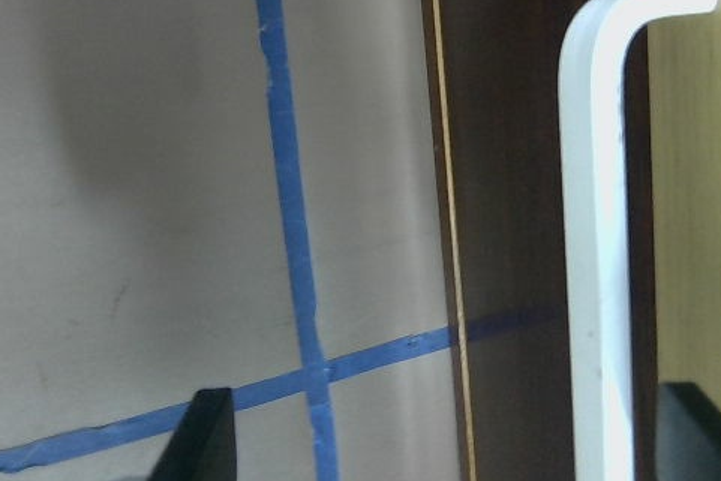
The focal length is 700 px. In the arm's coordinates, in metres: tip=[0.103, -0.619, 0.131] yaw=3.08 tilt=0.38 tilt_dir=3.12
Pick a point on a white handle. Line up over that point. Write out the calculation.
White handle: at (601, 29)
Where the gripper would land: (296, 263)
Error right in the image: about 0.023 m
Error up in the image: about 0.083 m
Image right, in the arm's axes = (cos(yaw), sin(yaw)) = (cos(3.08), sin(3.08)) = (-0.998, 0.062)
Image up, in the arm's axes = (-sin(yaw), cos(yaw)) = (-0.062, -0.998)
Move = error right * image right + error up * image up = 0.023 * (-0.998, 0.062) + 0.083 * (-0.062, -0.998) = (-0.028, -0.081) m
Target = tip + move = (0.103, -0.619) + (-0.028, -0.081) = (0.075, -0.700) m
Distance to move = sqrt((-0.028)^2 + (-0.081)^2) = 0.086 m
Lined up already (within 0.02 m)? 0.086 >= 0.02, so no
